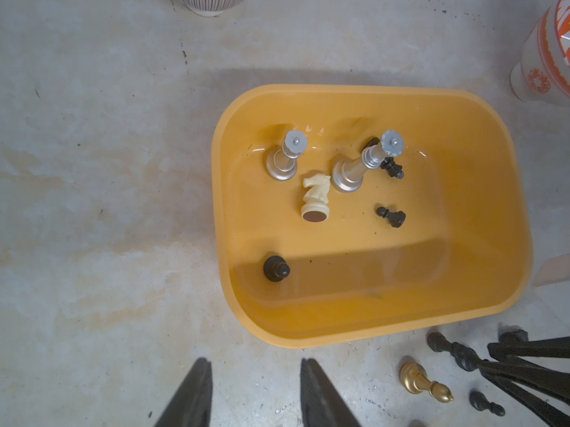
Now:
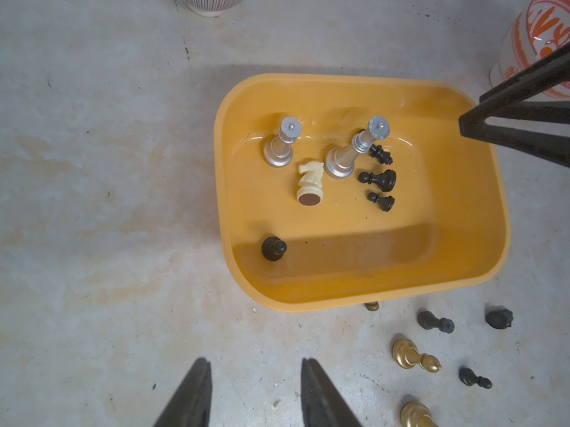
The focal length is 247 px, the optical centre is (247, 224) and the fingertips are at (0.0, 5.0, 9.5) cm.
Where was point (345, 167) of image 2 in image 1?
[353, 181]
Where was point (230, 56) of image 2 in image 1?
[231, 60]
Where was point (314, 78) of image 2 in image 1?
[322, 89]
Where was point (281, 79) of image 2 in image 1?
[286, 90]
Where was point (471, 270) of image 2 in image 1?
[489, 295]
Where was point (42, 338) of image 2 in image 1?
[33, 365]
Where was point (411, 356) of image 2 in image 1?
[420, 382]
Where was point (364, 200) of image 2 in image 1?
[373, 215]
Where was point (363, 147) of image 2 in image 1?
[374, 163]
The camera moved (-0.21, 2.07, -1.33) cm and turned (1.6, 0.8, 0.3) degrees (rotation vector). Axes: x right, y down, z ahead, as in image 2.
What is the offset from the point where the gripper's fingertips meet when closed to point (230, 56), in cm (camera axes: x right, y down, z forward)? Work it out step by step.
Same point in image 1: (231, 60)
Lens distortion: small, but non-square pixels can throw off triangulation
Depth ≈ 25.2 cm
Right of the camera ≈ -1.7 cm
Down from the camera ≈ -16.1 cm
Offset = (right, down, depth) − fingertips = (-1.7, -16.1, 25.2) − (0.0, 5.0, 9.5) = (-1.7, -21.1, 15.7) cm
Between the fingers? no
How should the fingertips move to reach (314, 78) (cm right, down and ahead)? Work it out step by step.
Same point in image 1: (322, 89)
Lens distortion: small, but non-square pixels can throw off triangulation
Depth ≈ 18.9 cm
Right of the camera ≈ 5.1 cm
Down from the camera ≈ -10.5 cm
Offset = (right, down, depth) − fingertips = (5.1, -10.5, 18.9) − (0.0, 5.0, 9.5) = (5.1, -15.5, 9.4) cm
Between the fingers? no
